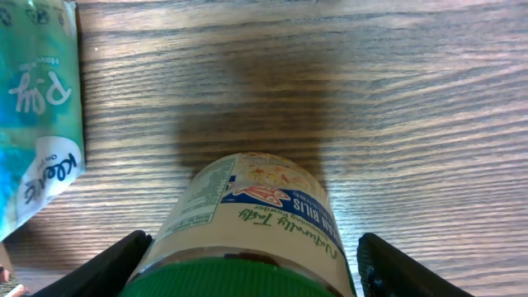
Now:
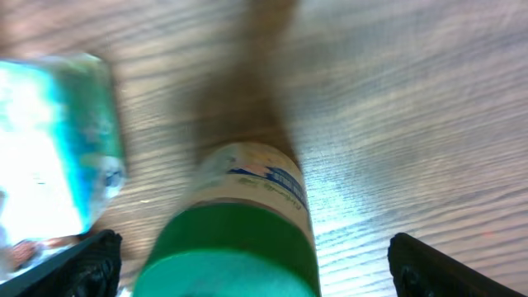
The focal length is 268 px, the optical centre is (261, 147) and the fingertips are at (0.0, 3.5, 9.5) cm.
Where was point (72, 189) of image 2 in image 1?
out of view
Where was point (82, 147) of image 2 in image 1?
[12, 117]
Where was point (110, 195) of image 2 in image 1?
[53, 191]
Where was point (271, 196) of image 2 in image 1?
[291, 241]
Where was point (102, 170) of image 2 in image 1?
[45, 155]
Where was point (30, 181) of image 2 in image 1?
out of view
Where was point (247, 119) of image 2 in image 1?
[260, 115]
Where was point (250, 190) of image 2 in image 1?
[257, 232]
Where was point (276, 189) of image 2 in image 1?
[298, 226]
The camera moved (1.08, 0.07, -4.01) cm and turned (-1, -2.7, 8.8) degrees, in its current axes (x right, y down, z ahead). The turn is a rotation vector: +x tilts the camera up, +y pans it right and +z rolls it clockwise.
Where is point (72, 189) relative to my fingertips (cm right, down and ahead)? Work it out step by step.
Same point in image 1: out of view, so can't triangulate
Depth by eye ≈ 11.4 cm
Right of the camera = (x - centre x) * depth / focal length = (72 - 261) * 11.4 / 268 = -8.0 cm
Down from the camera = (y - centre y) * depth / focal length = (189 - 147) * 11.4 / 268 = 1.8 cm
From the fingertips = (right, down, depth) - fingertips = (-8.0, 1.8, 11.4) - (0.0, 3.5, 9.5) = (-8.0, -1.7, 1.9) cm
If I closed now, would that point be between the fingertips? no
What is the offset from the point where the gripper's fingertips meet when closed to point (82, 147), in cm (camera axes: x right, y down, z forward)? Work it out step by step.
Same point in image 1: (12, 117)
Lens distortion: small
Without the rotation = (12, 117) rotated by (1, 2.7, -8.8) degrees = (32, 150)
Parallax in x = 32 - 82 = -50 px
Pixels from centre = 32 - 261 = -229 px
Depth = (focal length * move right - pixels from centre * move ahead) / parallax = (268 * 1.08 - (-229) * (-4.01)) / (-50) = (289.44 - 918.29) / (-50) = -628.85 / (-50) = 12.6 cm
Right of the camera = (x - centre x) * depth / focal length = (82 - 261) * 12.6 / 268 = -8.4 cm
Down from the camera = (y - centre y) * depth / focal length = (147 - 147) * 12.6 / 268 = 0.0 cm
From the fingertips = (right, down, depth) - fingertips = (-8.4, 0.0, 12.6) - (0.0, 3.5, 9.5) = (-8.4, -3.5, 3.1) cm
If I closed now, would that point be between the fingertips? no
